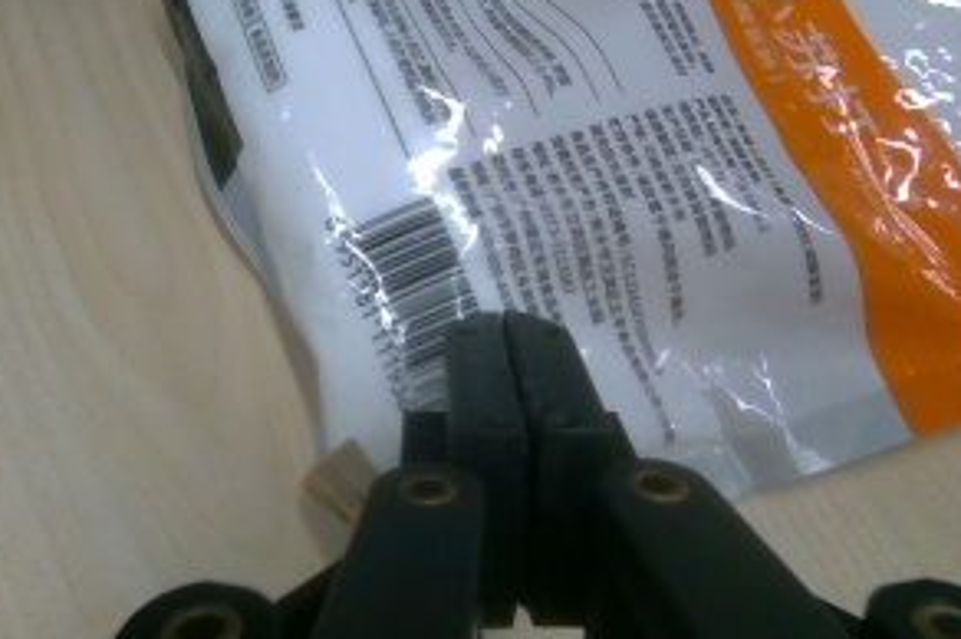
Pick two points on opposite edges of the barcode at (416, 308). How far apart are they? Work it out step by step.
True size ≈ 1.8 cm
Edges: (375, 322), (472, 290)
Size in the image = √((472 − 375)² + (322 − 290)²) = 102 px
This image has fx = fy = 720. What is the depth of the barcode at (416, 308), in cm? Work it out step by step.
Distance = focal length × true size ÷ size in the image = 720 × 1.8 ÷ 102 = 12.7 cm
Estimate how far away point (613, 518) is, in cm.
6.8
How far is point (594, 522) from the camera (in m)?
0.074
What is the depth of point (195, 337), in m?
0.138
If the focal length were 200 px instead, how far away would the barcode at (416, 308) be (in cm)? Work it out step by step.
Distance = focal length × true size ÷ size in the image = 200 × 1.8 ÷ 102 = 3.5 cm
